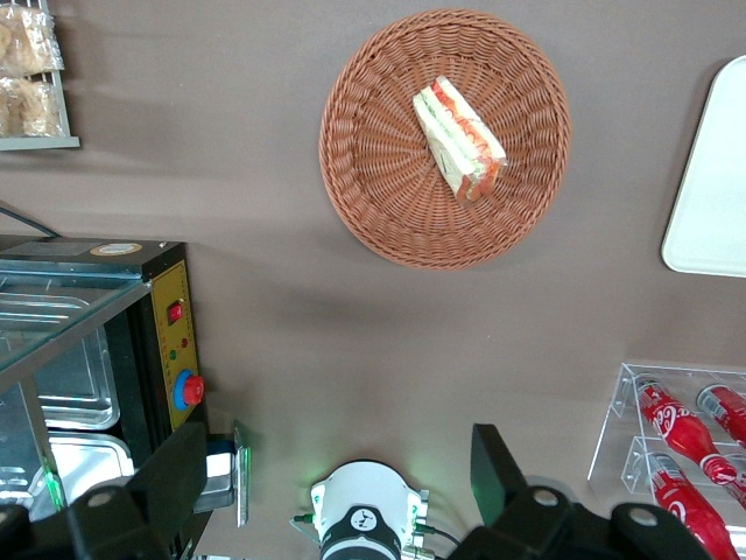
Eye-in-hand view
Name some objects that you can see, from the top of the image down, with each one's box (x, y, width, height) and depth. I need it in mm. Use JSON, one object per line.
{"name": "packaged bread", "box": [0, 4, 63, 73], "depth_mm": 531}
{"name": "brown wicker basket", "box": [319, 9, 251, 261], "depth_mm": 584}
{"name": "white tray", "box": [662, 56, 84, 222], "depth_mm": 595}
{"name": "wrapped sandwich", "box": [413, 76, 94, 129], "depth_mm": 464}
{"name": "packaged bread", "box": [0, 78, 63, 58], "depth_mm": 546}
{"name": "clear acrylic bottle rack", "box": [587, 364, 159, 194], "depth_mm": 732}
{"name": "red soda bottle", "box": [635, 376, 102, 109], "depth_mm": 569}
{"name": "red soda bottle", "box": [647, 453, 92, 107], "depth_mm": 568}

